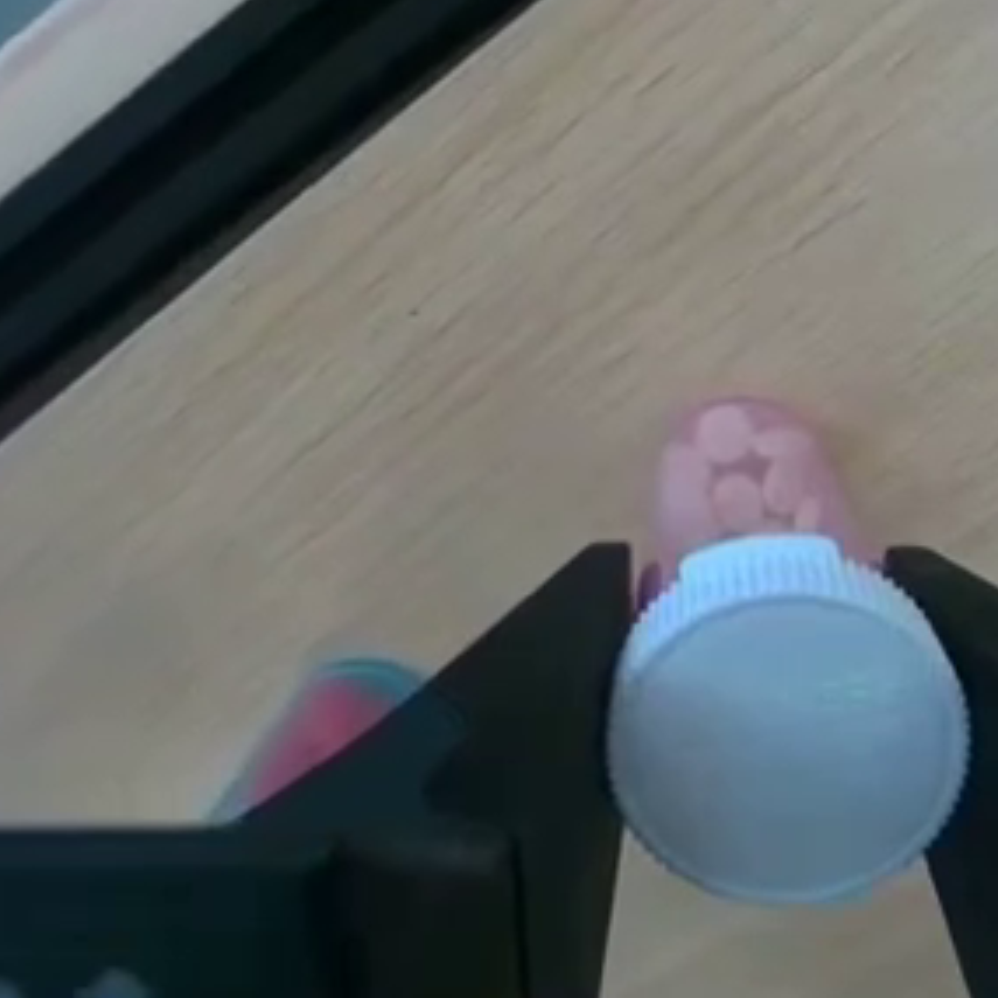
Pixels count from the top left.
<question>check: width of the white cap at pixel x=793, y=702 < 4.3 cm? Yes or no?</question>
<answer>Yes.</answer>
<question>What is the depth value of the white cap at pixel x=793, y=702? No need to be exact.</question>
<answer>8 cm.</answer>
